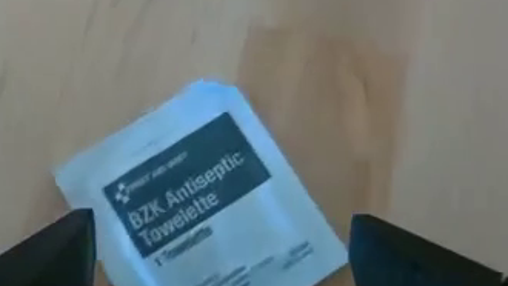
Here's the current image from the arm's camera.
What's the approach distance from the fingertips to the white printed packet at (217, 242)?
0.4 inches
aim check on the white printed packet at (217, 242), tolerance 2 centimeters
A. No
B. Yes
B. Yes
